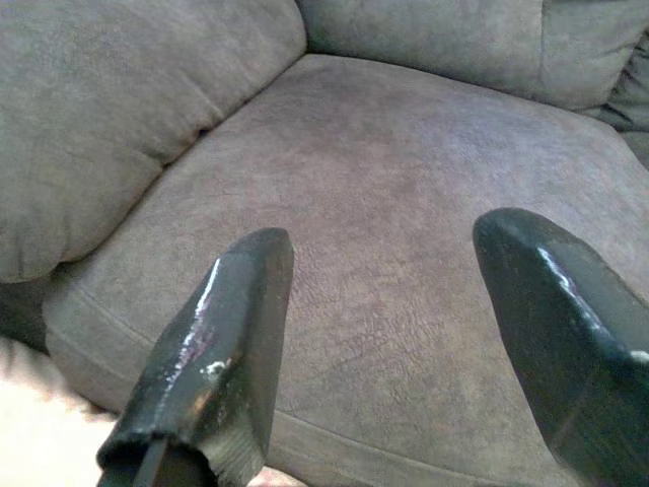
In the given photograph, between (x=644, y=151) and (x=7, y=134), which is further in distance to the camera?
(x=644, y=151)

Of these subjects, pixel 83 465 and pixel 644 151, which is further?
pixel 644 151

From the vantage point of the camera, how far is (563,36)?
531mm

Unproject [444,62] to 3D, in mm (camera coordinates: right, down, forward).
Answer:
(166, -241, 564)

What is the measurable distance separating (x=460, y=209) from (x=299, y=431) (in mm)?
215

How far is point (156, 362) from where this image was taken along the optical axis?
5.7 cm

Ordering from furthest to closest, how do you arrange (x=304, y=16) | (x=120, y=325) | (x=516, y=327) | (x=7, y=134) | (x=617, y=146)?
(x=304, y=16), (x=617, y=146), (x=120, y=325), (x=7, y=134), (x=516, y=327)

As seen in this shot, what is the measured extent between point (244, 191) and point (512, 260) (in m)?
0.281

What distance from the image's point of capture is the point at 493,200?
0.354 metres

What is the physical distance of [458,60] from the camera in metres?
0.558

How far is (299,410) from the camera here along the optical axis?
278mm

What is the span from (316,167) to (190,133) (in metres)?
0.121

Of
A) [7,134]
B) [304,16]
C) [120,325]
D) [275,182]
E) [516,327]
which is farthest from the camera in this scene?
[304,16]

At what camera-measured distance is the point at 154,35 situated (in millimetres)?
351

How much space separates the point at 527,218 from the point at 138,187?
30.3 cm

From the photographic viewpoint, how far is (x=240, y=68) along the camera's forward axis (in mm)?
444

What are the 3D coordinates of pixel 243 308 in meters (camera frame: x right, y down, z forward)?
(-0.013, 0.011, 0.063)

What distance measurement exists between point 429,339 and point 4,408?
13.96 inches

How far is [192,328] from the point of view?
0.198 feet

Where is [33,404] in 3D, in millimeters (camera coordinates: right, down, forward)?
(-251, 145, 350)

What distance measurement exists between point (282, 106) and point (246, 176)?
0.130 metres

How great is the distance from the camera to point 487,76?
561mm

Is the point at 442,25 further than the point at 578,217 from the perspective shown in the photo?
Yes
